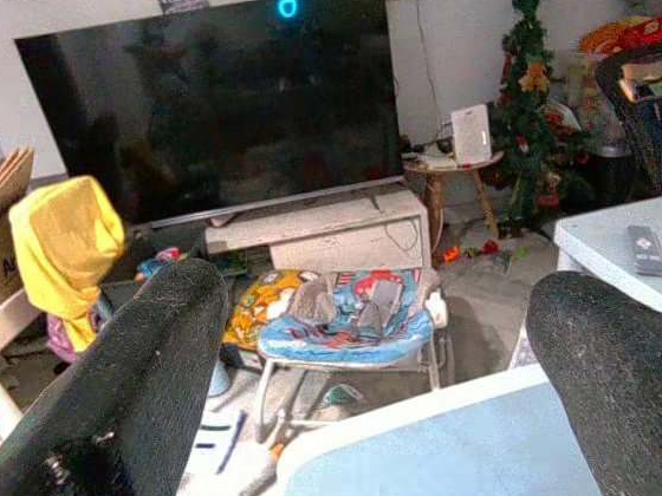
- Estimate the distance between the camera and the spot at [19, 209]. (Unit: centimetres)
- approx. 110.8 centimeters
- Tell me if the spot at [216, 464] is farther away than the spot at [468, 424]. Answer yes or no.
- yes
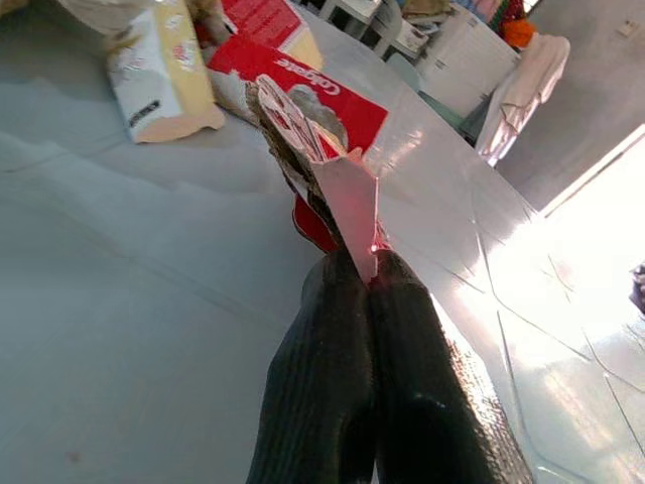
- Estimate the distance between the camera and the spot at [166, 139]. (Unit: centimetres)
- approx. 19.4 centimeters
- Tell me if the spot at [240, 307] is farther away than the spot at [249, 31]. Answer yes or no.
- no
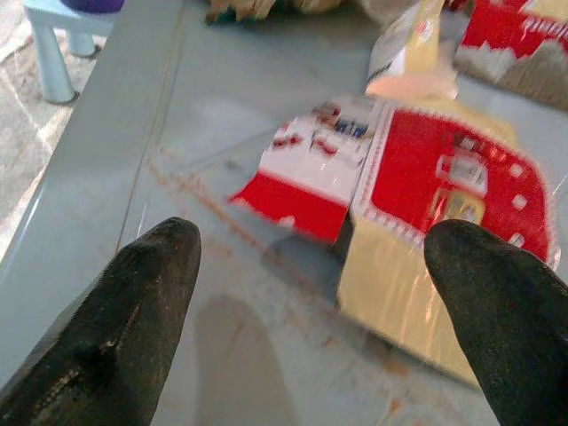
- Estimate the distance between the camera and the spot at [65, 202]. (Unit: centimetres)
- approx. 13.6 centimeters
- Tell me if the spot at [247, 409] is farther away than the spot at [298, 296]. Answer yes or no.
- no
